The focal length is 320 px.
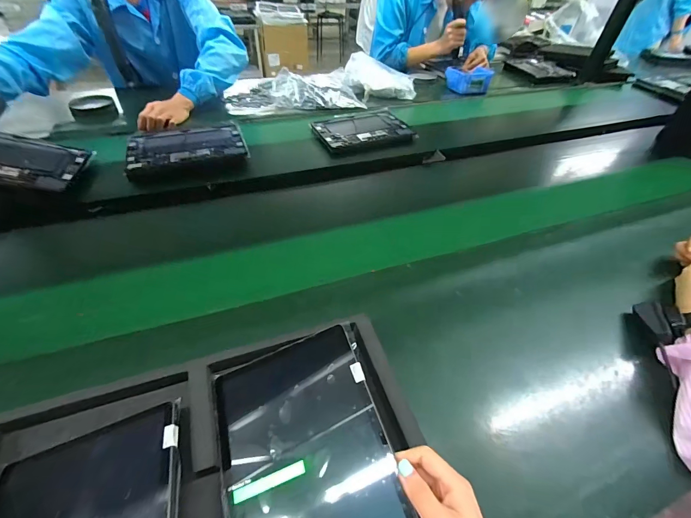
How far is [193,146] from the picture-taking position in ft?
2.521

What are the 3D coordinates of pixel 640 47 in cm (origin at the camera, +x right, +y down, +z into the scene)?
(173.8, -125.3, 189.6)

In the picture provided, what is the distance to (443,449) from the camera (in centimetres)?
41.2

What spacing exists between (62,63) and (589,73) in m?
1.675

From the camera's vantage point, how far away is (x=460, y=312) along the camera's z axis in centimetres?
52.2

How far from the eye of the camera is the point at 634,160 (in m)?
1.014

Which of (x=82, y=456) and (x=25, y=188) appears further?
(x=25, y=188)

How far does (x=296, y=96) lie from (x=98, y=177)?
1.840 feet

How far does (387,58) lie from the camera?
3.952 feet

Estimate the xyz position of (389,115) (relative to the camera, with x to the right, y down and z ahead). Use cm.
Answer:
(12.8, -41.5, 92.8)

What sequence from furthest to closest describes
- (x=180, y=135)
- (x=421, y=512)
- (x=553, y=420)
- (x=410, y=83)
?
(x=410, y=83), (x=180, y=135), (x=553, y=420), (x=421, y=512)

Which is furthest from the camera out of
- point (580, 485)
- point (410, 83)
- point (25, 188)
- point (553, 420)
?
point (410, 83)

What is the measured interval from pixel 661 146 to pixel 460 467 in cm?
114.3

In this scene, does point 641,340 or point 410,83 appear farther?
point 410,83

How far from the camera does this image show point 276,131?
873 mm

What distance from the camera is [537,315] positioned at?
0.518 meters

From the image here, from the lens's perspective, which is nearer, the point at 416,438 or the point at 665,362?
the point at 416,438

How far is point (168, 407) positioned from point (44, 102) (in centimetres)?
170.2

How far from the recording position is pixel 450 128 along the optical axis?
1.629 m

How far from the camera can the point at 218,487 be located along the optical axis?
0.310 meters

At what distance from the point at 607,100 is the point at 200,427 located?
1.707 meters

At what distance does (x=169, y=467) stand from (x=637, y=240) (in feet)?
2.743

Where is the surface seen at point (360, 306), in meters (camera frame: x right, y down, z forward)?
(0.024, 0.075, 0.509)
